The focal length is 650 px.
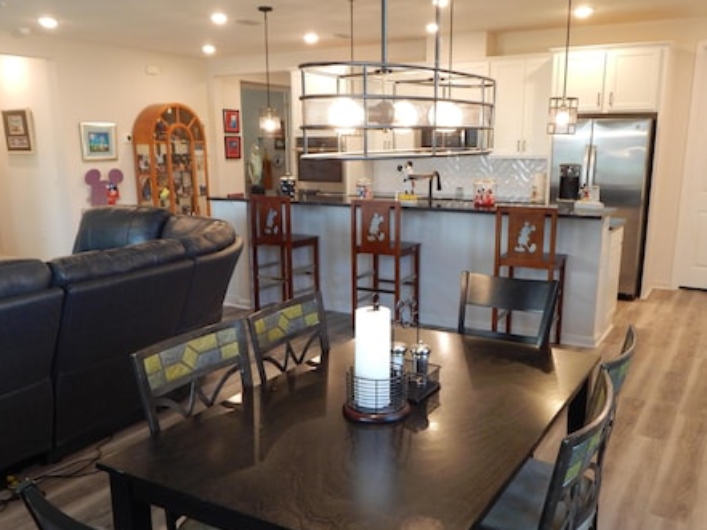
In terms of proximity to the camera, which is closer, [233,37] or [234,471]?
[234,471]

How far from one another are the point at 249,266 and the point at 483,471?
15.5ft

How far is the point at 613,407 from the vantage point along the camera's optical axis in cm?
161

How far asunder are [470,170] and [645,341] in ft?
9.86

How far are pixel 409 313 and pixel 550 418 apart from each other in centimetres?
71

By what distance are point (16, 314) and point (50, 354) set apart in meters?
0.33

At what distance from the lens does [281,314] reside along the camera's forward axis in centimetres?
245

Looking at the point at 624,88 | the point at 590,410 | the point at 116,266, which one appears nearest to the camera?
the point at 590,410

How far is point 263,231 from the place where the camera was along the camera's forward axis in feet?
18.0

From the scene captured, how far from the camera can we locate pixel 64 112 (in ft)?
24.1

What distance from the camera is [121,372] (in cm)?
326

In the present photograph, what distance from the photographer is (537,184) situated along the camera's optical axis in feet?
22.5

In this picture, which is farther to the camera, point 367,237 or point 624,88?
point 624,88

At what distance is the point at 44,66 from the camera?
284 inches

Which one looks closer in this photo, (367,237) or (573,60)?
(367,237)

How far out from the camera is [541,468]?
2.14m

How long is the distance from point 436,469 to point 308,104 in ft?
4.22

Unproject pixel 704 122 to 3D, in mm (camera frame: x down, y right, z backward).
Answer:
(-1331, 3299, -6206)

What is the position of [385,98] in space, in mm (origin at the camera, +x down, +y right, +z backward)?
(-474, 92, -1895)

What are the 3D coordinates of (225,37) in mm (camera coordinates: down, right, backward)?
(-2453, -1388, -7227)

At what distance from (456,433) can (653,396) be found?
2683mm

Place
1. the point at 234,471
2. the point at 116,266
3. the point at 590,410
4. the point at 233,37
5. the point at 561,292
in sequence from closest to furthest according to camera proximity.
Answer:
the point at 234,471 → the point at 590,410 → the point at 116,266 → the point at 561,292 → the point at 233,37

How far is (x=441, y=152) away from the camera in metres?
2.19
